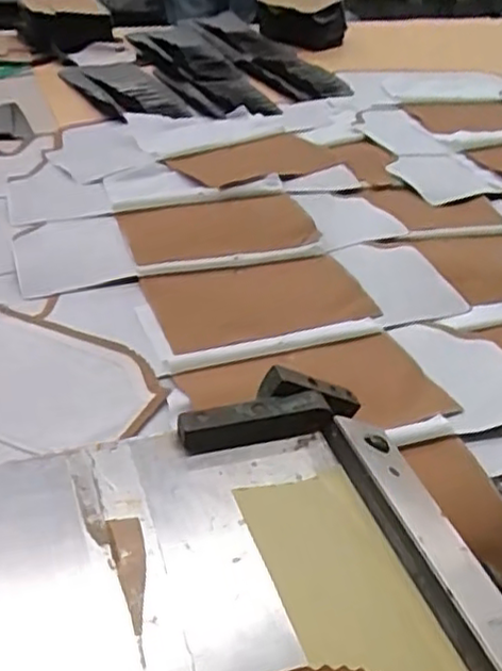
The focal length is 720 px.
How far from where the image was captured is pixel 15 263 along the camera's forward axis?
0.764m

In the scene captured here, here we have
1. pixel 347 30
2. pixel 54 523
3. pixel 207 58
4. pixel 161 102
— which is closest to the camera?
pixel 54 523

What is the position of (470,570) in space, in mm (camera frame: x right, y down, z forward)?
(100, 106, 320)

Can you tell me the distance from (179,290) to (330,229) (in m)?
0.204

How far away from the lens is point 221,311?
2.241 feet

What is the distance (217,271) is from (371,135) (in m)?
0.471

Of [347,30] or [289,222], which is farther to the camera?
[347,30]

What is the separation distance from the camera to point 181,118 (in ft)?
3.640

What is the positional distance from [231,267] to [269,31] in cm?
95.1

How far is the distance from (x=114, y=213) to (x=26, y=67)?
0.588 meters

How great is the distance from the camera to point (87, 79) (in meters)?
1.345

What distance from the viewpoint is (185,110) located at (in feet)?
3.693

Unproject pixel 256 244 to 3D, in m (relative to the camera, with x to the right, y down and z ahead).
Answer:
(0.006, -0.096, 0.776)

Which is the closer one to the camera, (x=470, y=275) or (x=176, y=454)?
(x=176, y=454)

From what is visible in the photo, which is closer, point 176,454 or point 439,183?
point 176,454

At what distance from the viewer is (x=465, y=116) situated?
1.190 meters

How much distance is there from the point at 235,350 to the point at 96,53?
3.011ft

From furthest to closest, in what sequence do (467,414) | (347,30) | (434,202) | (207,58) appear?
(347,30) → (207,58) → (434,202) → (467,414)

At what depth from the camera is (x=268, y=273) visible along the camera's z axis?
753 millimetres

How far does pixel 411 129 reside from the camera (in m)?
1.126

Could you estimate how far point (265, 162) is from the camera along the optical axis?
39.82 inches

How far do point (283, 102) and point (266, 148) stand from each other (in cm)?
20.9

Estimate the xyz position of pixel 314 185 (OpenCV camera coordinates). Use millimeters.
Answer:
(80, -188, 933)
